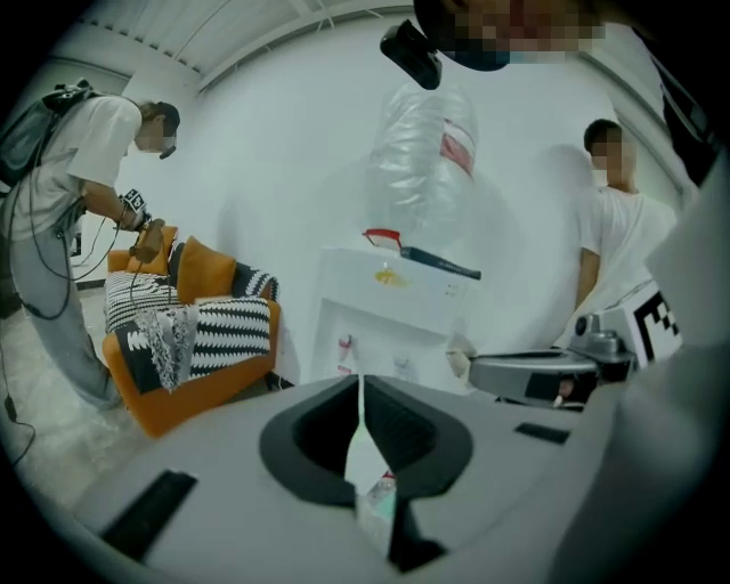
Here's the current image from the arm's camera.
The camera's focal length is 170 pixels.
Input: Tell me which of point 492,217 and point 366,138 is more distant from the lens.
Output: Point 366,138 lies farther out.
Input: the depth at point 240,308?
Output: I'd estimate 0.534 meters.
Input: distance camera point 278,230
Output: 0.729 meters.
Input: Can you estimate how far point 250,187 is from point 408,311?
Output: Around 1.052 meters, point to point.
